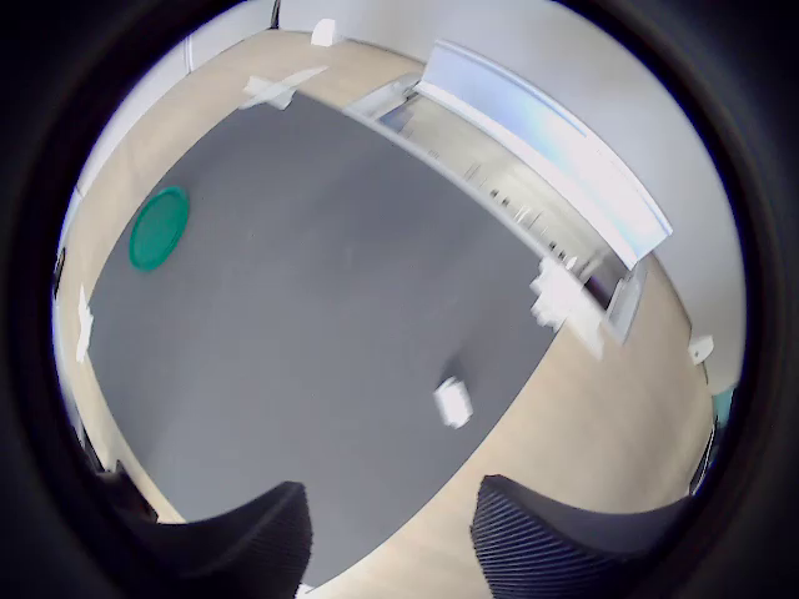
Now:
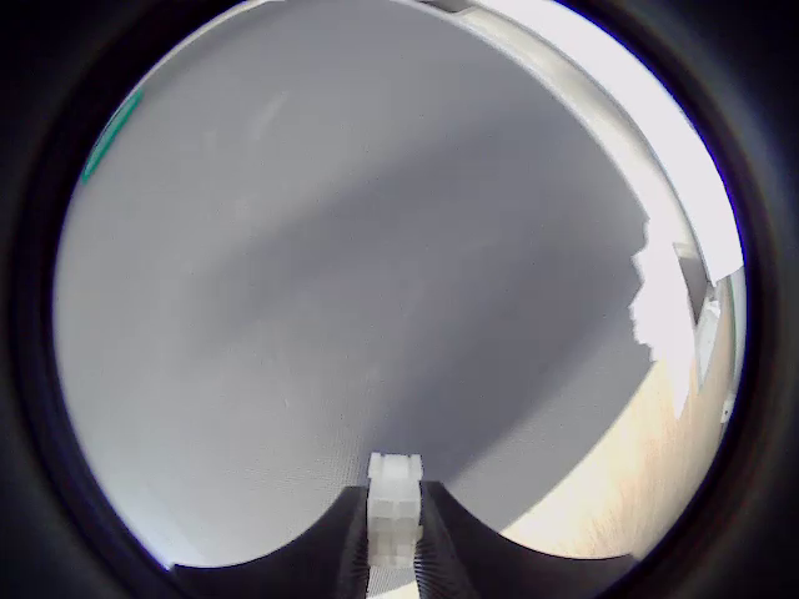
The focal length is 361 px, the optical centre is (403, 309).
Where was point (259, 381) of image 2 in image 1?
[376, 370]
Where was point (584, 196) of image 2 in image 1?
[497, 263]
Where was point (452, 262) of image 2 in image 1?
[441, 310]
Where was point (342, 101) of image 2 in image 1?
[380, 243]
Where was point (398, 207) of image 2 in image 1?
[417, 293]
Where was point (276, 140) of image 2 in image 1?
[356, 267]
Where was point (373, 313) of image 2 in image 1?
[417, 335]
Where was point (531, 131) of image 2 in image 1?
[466, 237]
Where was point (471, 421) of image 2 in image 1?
[462, 369]
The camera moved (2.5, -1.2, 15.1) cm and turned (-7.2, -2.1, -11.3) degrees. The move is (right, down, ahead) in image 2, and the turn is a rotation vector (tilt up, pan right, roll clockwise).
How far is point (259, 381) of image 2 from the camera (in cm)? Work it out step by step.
Match in image 1: (376, 370)
Lens distortion: too large to triangulate
Estimated depth ≈ 8.6 cm
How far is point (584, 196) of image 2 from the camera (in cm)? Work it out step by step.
Match in image 1: (497, 263)
Lens distortion: too large to triangulate
Estimated depth ≈ 10.1 cm
